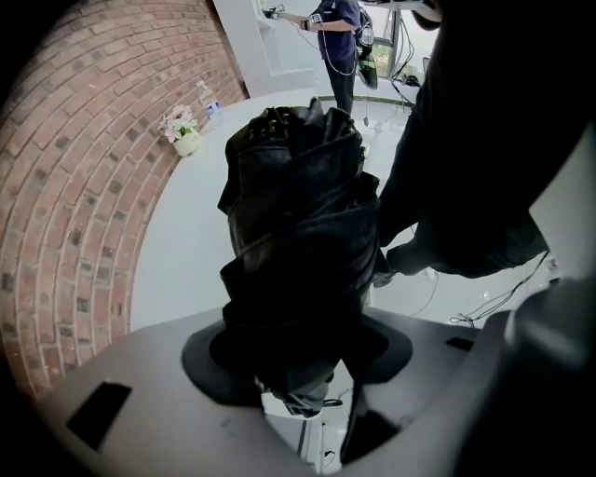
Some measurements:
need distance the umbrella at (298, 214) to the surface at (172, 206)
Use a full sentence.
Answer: The 3D distance between the umbrella at (298, 214) and the surface at (172, 206) comes to 51.8 cm.
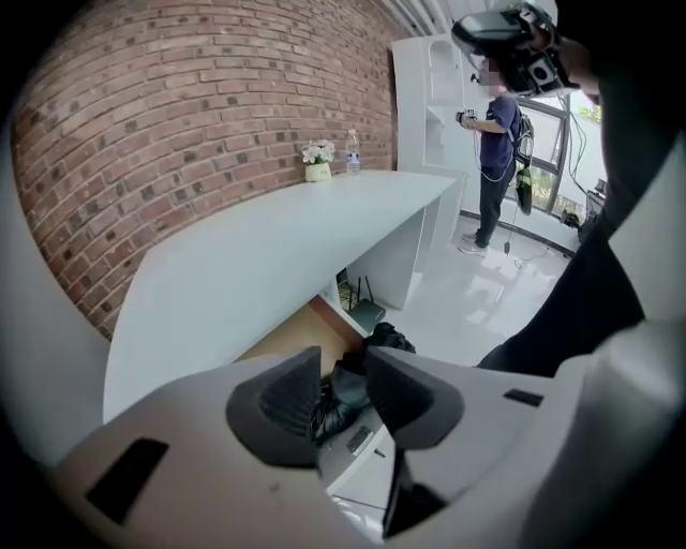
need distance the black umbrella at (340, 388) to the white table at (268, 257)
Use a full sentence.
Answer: The 3D distance between the black umbrella at (340, 388) and the white table at (268, 257) comes to 21.9 cm.
